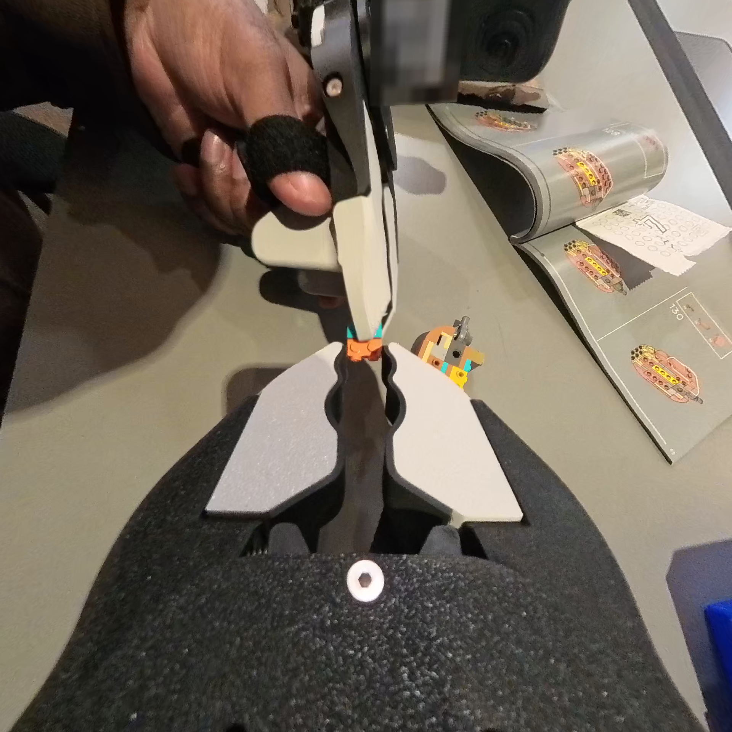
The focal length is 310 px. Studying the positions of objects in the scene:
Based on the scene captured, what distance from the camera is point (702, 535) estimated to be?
0.655 ft

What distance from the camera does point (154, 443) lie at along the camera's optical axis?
0.547 feet

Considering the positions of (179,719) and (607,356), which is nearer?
(179,719)

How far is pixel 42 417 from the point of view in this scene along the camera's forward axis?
6.38 inches

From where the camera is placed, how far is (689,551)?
0.640 ft

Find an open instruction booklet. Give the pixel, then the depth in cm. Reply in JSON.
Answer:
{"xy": [594, 277], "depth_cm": 23.6}

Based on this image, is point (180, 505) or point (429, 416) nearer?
point (180, 505)

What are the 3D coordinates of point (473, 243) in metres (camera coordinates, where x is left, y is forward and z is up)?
(-0.084, 0.240, 0.096)

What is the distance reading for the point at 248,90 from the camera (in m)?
0.12

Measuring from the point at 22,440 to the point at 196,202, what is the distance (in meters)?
0.15

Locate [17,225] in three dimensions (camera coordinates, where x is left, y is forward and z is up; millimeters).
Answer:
(222, 195, 90)

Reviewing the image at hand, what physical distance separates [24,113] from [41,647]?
394mm

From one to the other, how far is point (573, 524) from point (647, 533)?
202mm

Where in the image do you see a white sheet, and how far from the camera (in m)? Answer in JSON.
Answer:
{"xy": [653, 233], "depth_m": 0.239}

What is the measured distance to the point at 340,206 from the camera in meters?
0.12

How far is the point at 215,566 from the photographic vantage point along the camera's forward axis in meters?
0.06

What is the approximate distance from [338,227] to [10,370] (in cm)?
20.9

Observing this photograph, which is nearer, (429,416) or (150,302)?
(429,416)

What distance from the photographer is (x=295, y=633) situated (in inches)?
1.74
